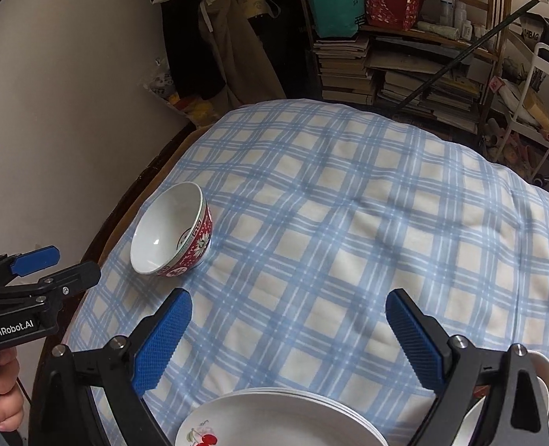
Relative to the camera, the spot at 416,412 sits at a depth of 13 cm.
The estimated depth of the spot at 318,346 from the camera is 19 cm.
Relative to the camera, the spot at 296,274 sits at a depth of 22 cm.
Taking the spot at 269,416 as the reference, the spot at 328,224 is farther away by 9 cm.
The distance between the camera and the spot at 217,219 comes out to 29 cm.
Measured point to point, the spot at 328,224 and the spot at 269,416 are 19 cm apart.
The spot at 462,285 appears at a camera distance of 17 cm.
